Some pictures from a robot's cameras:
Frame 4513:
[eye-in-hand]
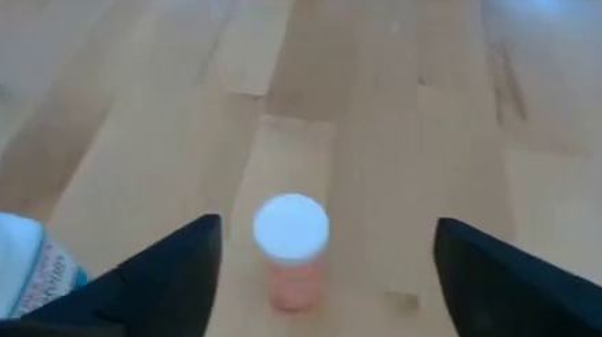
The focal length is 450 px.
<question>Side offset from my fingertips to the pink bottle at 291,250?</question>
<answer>Left 1.0 cm</answer>
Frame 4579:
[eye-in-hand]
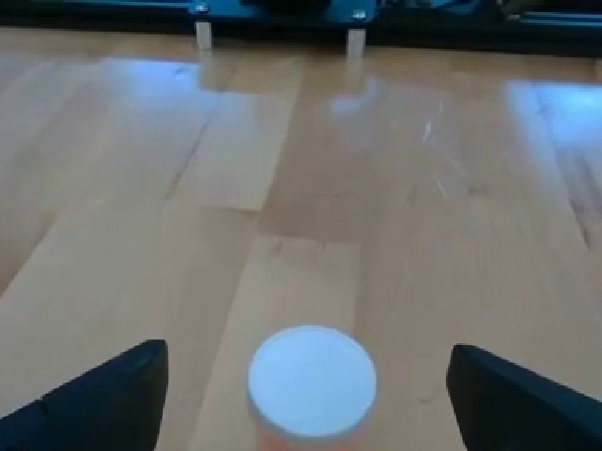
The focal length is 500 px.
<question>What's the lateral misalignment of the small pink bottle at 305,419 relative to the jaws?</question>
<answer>Left 0.2 cm</answer>
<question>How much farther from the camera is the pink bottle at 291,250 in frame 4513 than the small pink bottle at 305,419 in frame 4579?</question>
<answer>5.6 cm</answer>
